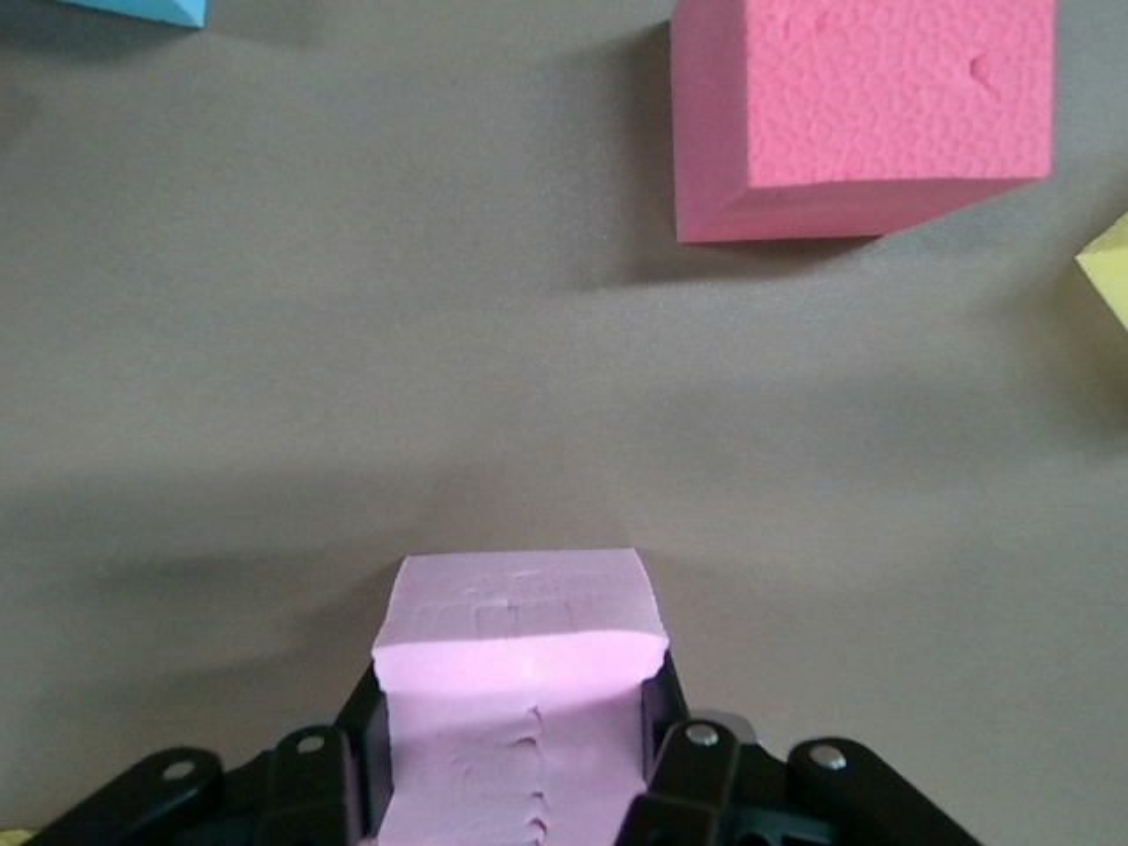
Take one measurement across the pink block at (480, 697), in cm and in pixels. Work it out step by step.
Real size ≈ 5.0 cm
Opposite edges: (388, 697), (638, 697)
Size in pixels = 638 - 388 = 250 px
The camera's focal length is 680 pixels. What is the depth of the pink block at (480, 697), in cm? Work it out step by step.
Depth = focal length × real size / size in pixels = 680 × 5.0 / 250 = 13.6 cm
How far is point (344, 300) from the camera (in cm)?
17.9
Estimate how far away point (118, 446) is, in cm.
17.9
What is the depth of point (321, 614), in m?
0.188
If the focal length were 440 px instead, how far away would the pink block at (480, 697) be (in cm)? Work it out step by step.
Depth = focal length × real size / size in pixels = 440 × 5.0 / 250 = 8.8 cm
